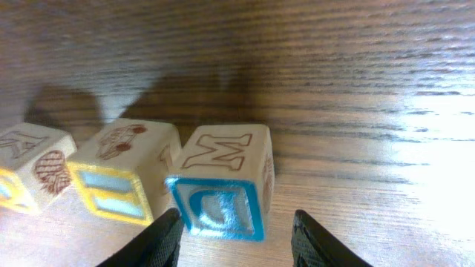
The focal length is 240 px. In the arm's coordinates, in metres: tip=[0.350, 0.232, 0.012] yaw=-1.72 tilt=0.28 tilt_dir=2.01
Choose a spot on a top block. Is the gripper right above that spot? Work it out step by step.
Top block: at (220, 180)
Going straight down, the gripper lands at: (234, 221)
Offset right in the picture ~ -0.003 m
Offset up in the picture ~ 0.029 m
Picture right, in the arm's axes = (cos(yaw), sin(yaw)) = (cos(-1.72), sin(-1.72)) = (-0.149, -0.989)
Picture up, in the arm's axes = (-sin(yaw), cos(yaw)) = (0.989, -0.149)
Move = offset right * picture right + offset up * picture up = -0.003 * (-0.149, -0.989) + 0.029 * (0.989, -0.149) = (0.029, -0.001) m
Goal = tip + move = (0.350, 0.232) + (0.029, -0.001) = (0.379, 0.231) m
Distance to move = sqrt(0.029**2 + (-0.001)**2) = 0.029 m
Lined up (within 0.02 m)? 0.029 >= 0.02, so no
